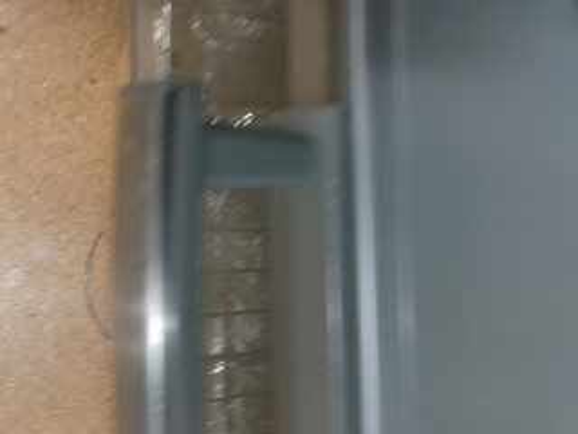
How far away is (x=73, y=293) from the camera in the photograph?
0.337 metres

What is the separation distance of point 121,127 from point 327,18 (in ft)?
0.184

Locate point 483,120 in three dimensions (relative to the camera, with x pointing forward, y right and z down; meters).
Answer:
(0.141, 0.047, -0.024)

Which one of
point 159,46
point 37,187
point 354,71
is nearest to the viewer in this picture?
point 354,71

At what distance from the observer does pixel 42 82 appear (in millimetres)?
324

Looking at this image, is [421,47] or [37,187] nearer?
[421,47]

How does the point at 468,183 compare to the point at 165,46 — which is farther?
the point at 165,46

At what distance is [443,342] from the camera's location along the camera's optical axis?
138 mm

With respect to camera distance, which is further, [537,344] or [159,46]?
[159,46]

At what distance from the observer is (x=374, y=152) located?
131 mm

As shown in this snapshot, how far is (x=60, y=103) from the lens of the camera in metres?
0.328

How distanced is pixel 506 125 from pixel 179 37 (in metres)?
0.174

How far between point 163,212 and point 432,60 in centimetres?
7.6

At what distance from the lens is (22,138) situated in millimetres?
322

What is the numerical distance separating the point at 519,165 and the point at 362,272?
5.2cm

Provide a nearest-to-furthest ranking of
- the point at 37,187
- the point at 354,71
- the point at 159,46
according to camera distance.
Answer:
the point at 354,71 < the point at 159,46 < the point at 37,187

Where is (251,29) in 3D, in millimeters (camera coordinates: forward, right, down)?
(280, -23, -93)

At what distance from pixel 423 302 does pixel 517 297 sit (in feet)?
0.095

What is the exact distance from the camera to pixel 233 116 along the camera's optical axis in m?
0.289

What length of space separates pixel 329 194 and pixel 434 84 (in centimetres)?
3.8

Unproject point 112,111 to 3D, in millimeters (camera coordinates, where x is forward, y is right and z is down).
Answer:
(339, -113, -63)

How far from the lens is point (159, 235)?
102 millimetres

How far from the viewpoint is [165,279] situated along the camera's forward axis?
102 mm
